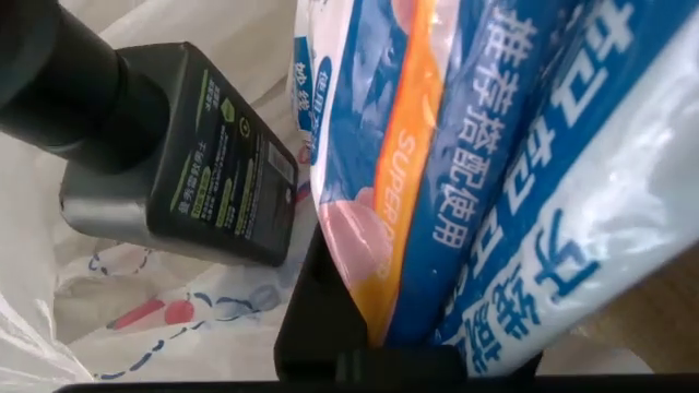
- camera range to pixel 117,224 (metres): 0.106
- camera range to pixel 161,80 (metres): 0.110
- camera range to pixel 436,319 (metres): 0.076
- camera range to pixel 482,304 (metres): 0.063
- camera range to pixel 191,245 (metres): 0.120
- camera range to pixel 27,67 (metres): 0.076
